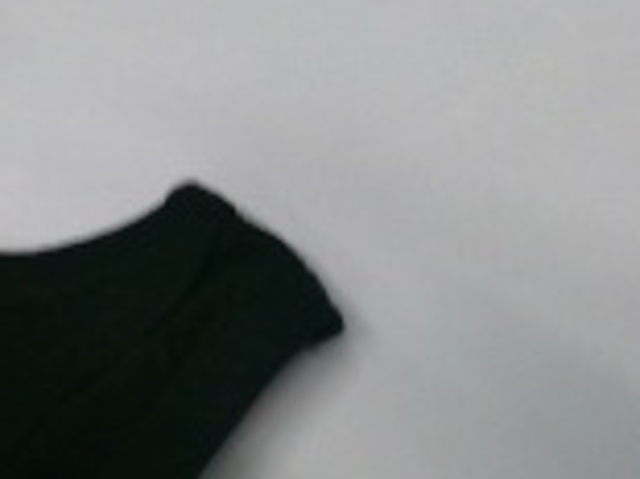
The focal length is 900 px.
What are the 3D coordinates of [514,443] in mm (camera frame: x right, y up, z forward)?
(35, -39, 178)

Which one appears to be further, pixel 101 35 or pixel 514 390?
pixel 101 35

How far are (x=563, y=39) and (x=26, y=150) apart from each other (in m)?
0.136

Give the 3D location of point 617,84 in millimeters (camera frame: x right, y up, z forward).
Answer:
(66, 35, 229)

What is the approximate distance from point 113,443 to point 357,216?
7.6 cm

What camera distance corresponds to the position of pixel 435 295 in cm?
19.8

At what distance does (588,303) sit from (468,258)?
0.081 ft

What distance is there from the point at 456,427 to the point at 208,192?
75 mm

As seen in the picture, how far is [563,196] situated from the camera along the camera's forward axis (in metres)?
0.211

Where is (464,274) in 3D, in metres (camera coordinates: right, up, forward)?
(0.029, -0.008, 0.201)

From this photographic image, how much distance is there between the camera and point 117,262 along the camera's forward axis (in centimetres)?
20.1

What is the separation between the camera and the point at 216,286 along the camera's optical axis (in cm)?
19.4

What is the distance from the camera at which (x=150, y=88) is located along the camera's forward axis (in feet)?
0.789

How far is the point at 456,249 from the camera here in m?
0.205

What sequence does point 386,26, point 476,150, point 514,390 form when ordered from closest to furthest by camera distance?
point 514,390
point 476,150
point 386,26

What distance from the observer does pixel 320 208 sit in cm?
21.4

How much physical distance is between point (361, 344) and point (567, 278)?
44 mm

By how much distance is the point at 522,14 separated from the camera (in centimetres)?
24.5

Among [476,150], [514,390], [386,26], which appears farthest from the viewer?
[386,26]

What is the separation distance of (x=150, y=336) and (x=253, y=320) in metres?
0.022

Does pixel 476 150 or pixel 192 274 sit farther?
pixel 476 150

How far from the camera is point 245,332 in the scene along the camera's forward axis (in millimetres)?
188
